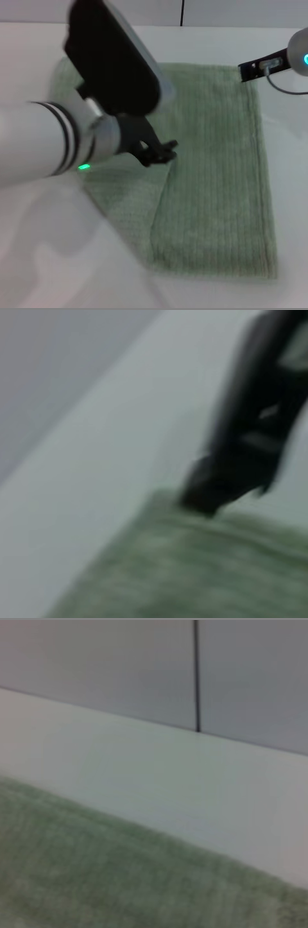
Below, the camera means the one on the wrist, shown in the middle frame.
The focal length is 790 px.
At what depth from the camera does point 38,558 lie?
44.0 centimetres

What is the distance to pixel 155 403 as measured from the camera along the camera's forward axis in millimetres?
507

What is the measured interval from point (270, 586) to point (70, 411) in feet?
0.72

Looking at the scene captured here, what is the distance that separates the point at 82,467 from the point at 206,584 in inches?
5.44

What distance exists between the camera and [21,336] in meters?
0.48

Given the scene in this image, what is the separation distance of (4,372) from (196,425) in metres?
0.12

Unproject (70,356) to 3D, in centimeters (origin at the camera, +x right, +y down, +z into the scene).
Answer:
(-5.4, -7.0, 51.9)

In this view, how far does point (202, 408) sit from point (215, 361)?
0.153 ft

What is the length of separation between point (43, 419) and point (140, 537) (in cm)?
13.3

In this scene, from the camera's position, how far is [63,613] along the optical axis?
1.314 feet

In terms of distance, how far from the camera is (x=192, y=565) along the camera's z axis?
15.51 inches

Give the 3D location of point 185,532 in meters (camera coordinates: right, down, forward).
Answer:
(0.017, 0.036, 0.412)

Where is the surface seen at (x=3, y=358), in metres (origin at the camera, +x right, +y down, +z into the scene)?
(-0.090, -0.062, 0.475)

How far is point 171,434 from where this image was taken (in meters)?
0.48

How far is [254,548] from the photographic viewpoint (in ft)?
1.27

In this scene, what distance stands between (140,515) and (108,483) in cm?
4.1

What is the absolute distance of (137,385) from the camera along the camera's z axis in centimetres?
53.0

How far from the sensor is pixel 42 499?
477 mm
